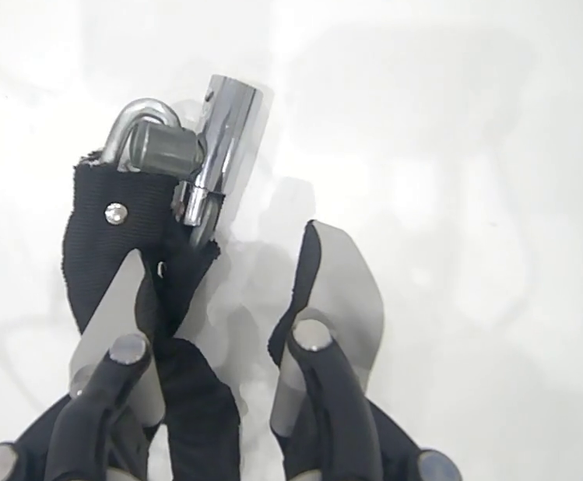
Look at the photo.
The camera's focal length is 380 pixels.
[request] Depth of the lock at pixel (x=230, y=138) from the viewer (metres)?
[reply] ~0.119 metres
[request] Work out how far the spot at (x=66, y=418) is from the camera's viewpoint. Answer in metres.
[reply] ~0.064 metres
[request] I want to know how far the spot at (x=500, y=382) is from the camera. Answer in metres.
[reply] ~0.158 metres
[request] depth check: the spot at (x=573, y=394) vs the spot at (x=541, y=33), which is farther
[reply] the spot at (x=573, y=394)
